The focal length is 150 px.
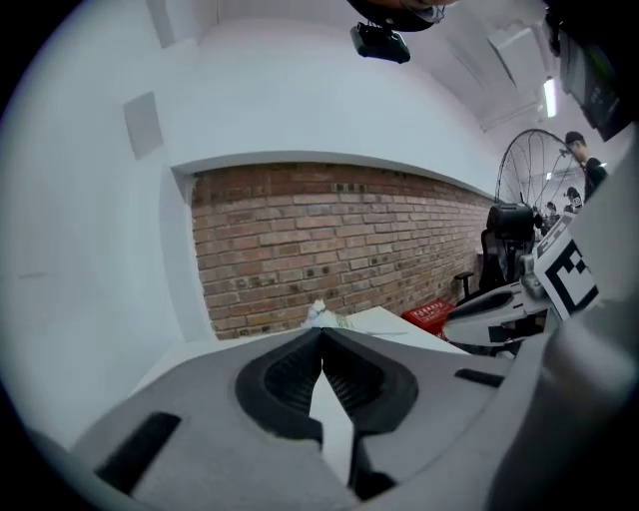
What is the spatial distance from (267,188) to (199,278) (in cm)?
52.0

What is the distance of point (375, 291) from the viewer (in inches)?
32.31

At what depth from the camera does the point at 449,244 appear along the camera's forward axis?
103.5 cm

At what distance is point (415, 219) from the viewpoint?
905 mm

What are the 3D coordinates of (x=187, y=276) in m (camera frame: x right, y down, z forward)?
(-0.536, 0.086, 0.494)

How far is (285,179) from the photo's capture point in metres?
0.666

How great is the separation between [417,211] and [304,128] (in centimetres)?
87.1

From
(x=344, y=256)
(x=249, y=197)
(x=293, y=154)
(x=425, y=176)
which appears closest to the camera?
(x=293, y=154)

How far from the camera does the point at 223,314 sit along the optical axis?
60.3 centimetres

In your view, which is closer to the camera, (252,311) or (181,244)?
(181,244)

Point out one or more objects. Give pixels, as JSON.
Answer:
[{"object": "bouquet", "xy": [320, 313]}]

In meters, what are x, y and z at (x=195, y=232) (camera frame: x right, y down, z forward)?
(-0.556, -0.107, 0.561)

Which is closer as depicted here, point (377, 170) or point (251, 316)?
point (251, 316)

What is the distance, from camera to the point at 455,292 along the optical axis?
3.560 feet

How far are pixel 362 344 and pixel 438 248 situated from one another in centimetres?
128.5

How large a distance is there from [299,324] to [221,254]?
49.5 centimetres

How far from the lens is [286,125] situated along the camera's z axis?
0.506 metres

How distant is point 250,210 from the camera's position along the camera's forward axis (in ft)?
2.062
